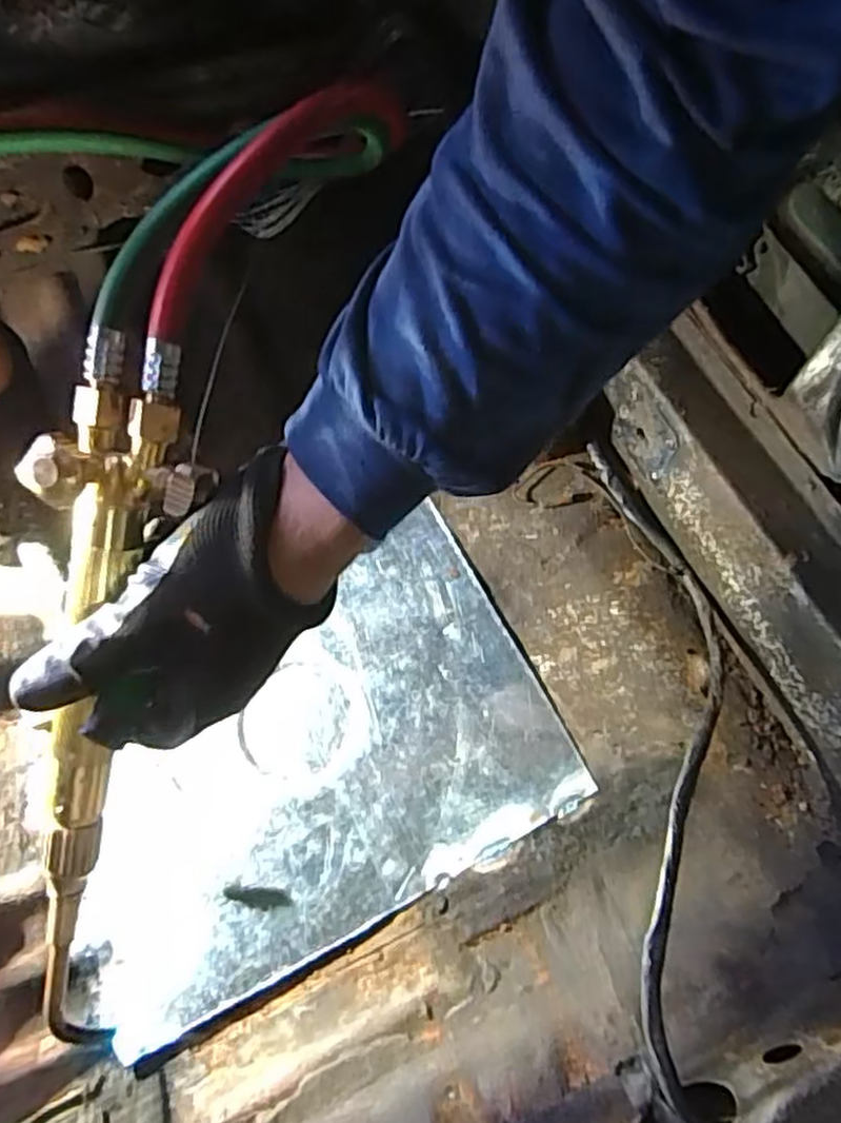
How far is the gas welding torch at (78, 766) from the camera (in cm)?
32.7
